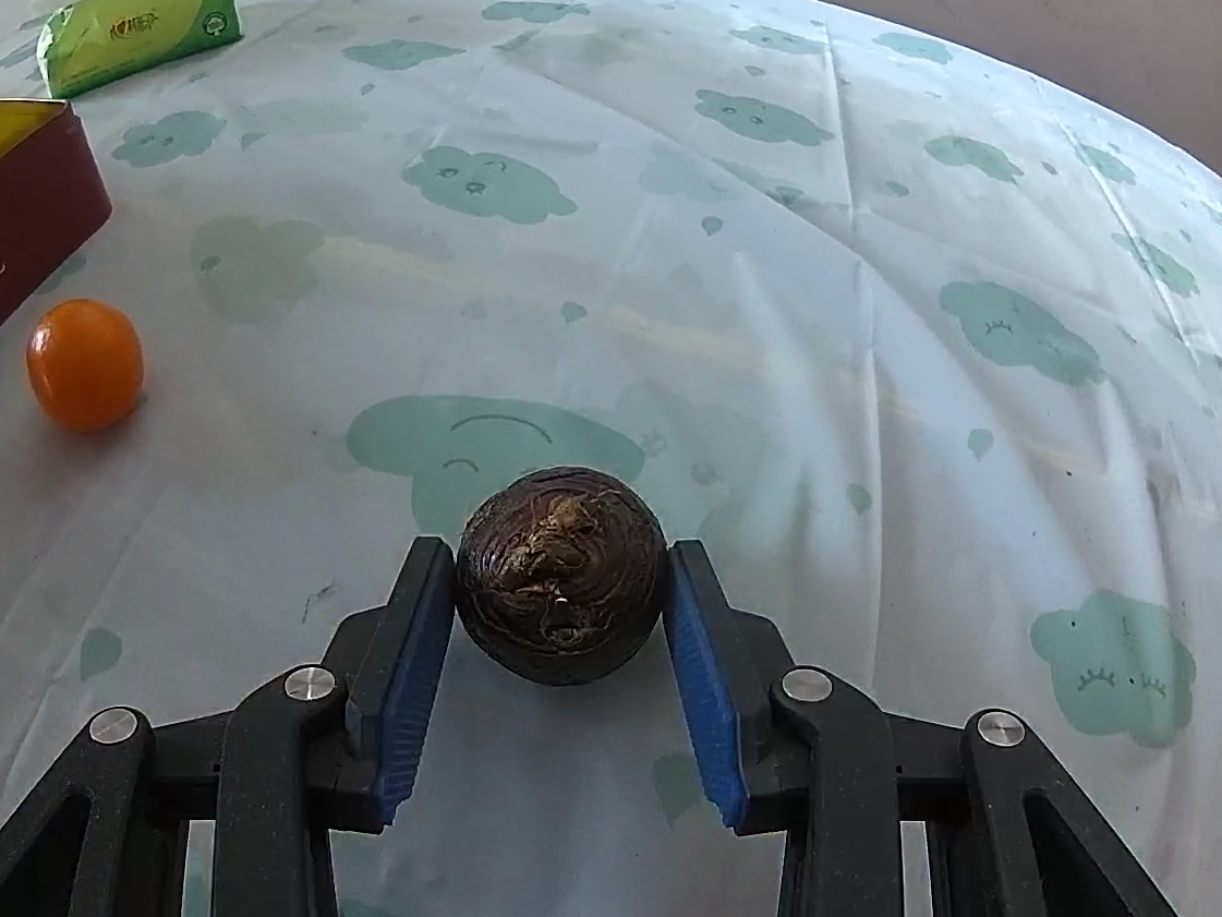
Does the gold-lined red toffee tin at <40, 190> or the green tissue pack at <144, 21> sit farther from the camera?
the green tissue pack
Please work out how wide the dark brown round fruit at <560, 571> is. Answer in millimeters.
about 37 mm
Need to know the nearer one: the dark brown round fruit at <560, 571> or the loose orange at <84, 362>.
the dark brown round fruit
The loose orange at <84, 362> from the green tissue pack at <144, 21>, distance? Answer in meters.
about 0.301 m
